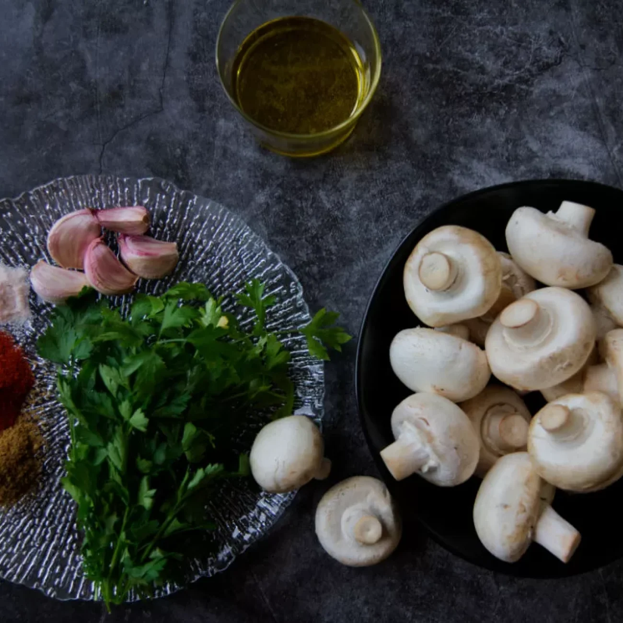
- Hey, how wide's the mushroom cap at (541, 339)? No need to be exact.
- approximately 5 centimetres
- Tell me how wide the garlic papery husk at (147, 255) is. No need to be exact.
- approximately 2 centimetres
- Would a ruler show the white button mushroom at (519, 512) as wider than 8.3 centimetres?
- no
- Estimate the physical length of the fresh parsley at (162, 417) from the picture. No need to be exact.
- approximately 16 centimetres
